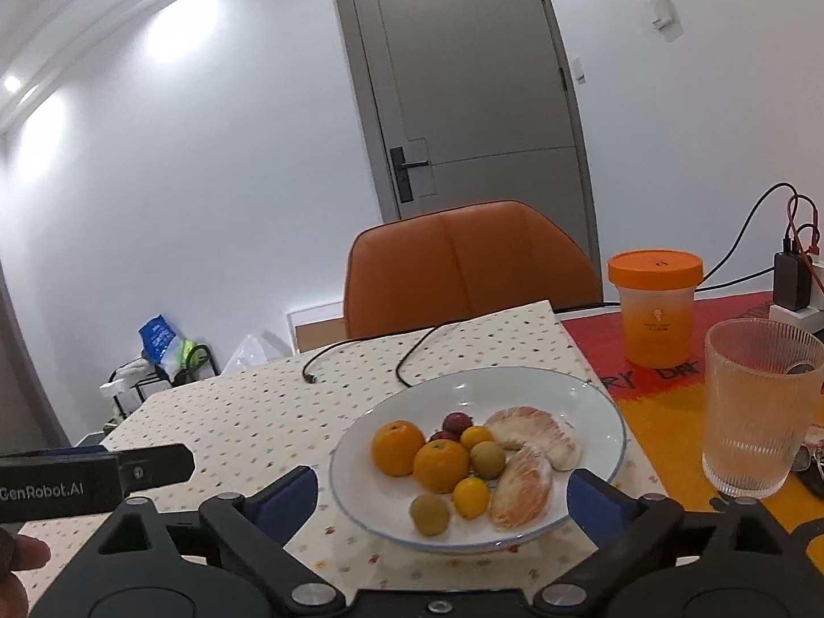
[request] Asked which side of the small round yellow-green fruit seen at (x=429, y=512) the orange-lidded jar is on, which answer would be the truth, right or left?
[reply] Right.
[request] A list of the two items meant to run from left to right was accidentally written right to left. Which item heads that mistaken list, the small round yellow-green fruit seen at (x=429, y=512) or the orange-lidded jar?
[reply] The orange-lidded jar.
